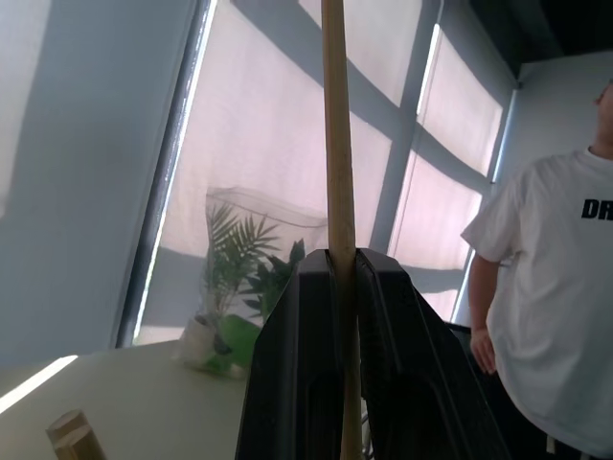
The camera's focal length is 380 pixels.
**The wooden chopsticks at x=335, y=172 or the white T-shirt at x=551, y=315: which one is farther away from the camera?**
white T-shirt

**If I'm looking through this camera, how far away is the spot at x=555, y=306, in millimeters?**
880

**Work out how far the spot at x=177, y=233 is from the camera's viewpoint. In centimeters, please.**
100

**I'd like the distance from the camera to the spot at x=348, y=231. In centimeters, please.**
9

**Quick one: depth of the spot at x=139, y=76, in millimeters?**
849

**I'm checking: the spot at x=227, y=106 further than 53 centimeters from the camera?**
Yep

